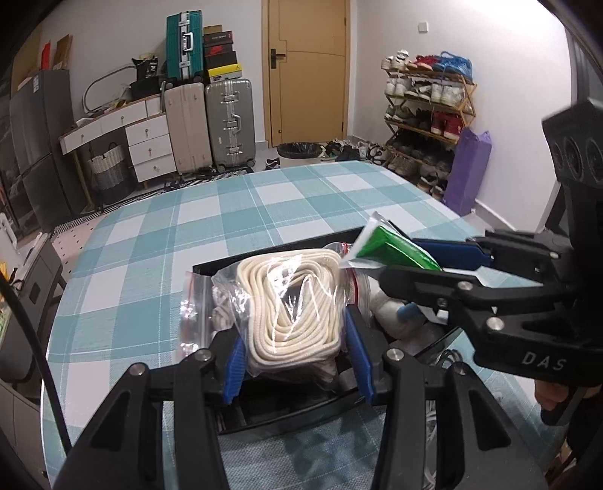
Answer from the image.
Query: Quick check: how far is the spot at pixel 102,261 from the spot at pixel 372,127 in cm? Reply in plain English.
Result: The spot at pixel 102,261 and the spot at pixel 372,127 sit about 239.9 cm from each other.
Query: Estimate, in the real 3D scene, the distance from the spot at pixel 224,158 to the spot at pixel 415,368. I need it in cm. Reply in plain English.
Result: Measured in 3D, the distance from the spot at pixel 224,158 to the spot at pixel 415,368 is 184.8 cm.
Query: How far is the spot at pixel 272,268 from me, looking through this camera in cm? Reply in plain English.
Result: From the lens, the spot at pixel 272,268 is about 12.1 cm away.
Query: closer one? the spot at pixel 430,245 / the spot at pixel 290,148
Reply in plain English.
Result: Between the spot at pixel 430,245 and the spot at pixel 290,148, the one that comes first in depth is the spot at pixel 430,245.
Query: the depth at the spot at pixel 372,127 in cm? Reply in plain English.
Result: The z-distance from the camera to the spot at pixel 372,127 is 202.0 cm.
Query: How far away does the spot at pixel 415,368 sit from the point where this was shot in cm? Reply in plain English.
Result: The depth of the spot at pixel 415,368 is 6.7 cm.
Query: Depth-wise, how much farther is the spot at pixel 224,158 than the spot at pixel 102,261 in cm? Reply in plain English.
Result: The offset in depth of the spot at pixel 224,158 relative to the spot at pixel 102,261 is 136.8 cm.
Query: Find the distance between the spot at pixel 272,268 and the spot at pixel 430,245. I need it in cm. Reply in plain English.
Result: Going straight from the spot at pixel 272,268 to the spot at pixel 430,245 covers 10.2 cm.
